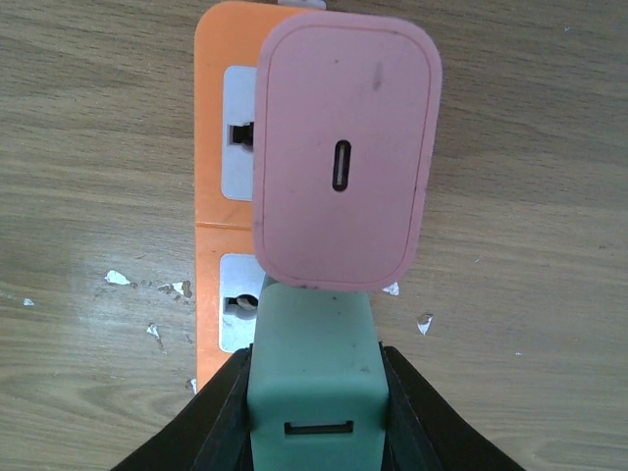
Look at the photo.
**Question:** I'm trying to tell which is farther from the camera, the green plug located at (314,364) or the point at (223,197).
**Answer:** The point at (223,197)

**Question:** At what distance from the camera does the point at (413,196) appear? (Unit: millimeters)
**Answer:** ~63 mm

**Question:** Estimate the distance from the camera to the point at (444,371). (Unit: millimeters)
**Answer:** ~161 mm

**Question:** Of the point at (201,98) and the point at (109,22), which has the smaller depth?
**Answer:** The point at (201,98)

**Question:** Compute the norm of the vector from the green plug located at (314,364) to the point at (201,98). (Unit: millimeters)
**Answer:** ~68 mm

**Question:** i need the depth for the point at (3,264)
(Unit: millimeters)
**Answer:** ~144 mm

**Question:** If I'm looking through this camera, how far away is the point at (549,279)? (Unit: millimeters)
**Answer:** ~146 mm

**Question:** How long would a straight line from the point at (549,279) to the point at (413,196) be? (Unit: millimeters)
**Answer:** ~113 mm

